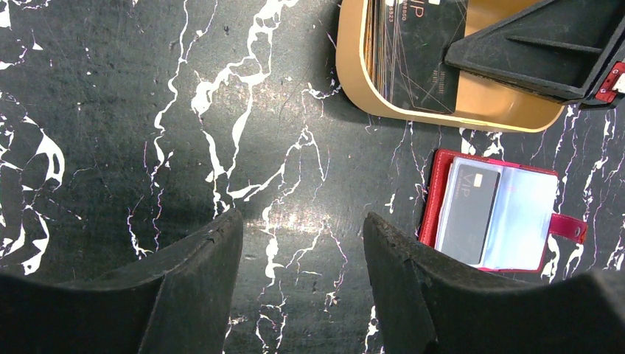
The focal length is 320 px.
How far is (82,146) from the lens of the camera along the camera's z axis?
0.584ft

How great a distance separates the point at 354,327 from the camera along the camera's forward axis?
260mm

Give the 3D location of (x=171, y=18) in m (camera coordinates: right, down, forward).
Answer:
(-0.079, -0.094, 0.185)

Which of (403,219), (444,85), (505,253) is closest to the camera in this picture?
(444,85)

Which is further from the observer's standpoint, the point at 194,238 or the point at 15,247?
the point at 15,247

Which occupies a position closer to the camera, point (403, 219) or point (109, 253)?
point (109, 253)

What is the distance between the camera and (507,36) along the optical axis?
19.6 centimetres

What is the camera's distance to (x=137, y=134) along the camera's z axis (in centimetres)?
18.7

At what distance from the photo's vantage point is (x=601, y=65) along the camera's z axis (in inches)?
6.67

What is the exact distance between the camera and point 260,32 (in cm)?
20.3

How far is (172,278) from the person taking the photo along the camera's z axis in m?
0.073

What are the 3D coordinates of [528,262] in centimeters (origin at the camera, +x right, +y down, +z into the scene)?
(21.7, 8.1, 30.8)

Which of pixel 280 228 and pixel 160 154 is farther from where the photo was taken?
pixel 280 228

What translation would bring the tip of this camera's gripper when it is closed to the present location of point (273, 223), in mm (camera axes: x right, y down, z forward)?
(-21, 13, 74)

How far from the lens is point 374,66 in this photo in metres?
0.207

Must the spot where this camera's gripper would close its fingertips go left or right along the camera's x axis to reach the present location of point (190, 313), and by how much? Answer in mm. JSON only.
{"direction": "left", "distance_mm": 28}

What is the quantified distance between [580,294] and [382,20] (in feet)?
0.662

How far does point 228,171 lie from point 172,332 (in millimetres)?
143

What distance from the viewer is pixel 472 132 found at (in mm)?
276

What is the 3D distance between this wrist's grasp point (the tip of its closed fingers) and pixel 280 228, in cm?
8.0

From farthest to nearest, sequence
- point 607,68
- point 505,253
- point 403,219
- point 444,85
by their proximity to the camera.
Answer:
point 505,253 → point 403,219 → point 444,85 → point 607,68

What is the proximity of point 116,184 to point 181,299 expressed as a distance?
0.457ft

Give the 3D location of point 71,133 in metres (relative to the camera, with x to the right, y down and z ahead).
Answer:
(-0.131, -0.026, 0.175)

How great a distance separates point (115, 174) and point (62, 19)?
86 mm

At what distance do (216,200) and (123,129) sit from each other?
6.8 centimetres

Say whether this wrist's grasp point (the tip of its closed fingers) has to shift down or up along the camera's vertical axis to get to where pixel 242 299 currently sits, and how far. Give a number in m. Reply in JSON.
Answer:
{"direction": "down", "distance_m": 0.066}

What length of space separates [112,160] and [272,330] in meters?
0.158
